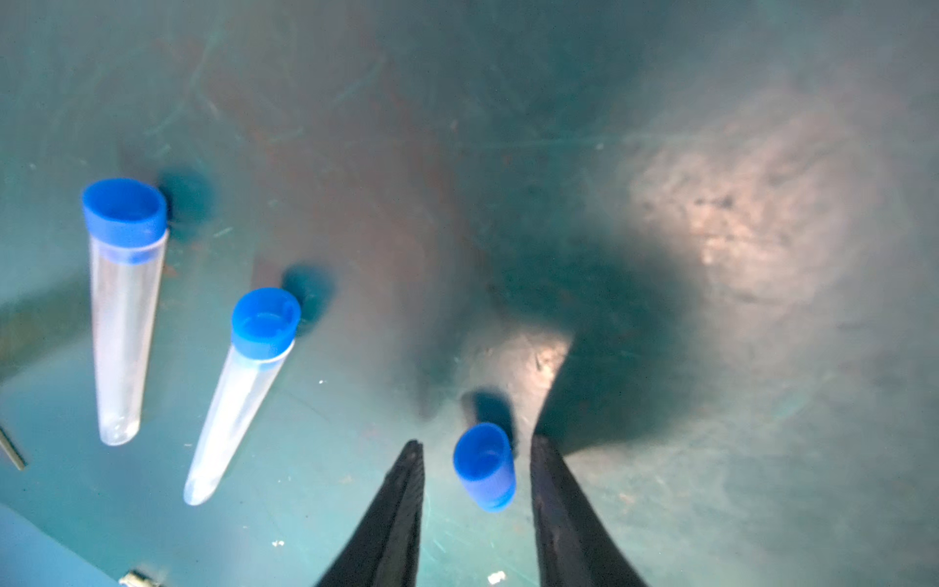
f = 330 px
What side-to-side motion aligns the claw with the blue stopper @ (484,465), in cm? Best guess: 0.3 centimetres to the right.
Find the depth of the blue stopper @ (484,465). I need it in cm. 8.9 centimetres or so.
